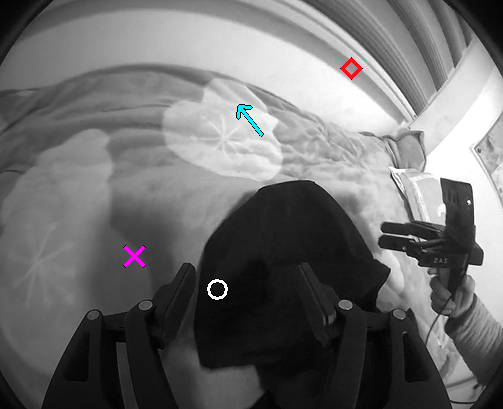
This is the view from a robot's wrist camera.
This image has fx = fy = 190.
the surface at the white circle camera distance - 0.163 m
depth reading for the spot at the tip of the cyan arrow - 0.346 m
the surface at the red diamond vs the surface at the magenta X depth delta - 0.216 m
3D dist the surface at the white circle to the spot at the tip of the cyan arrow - 0.334 m
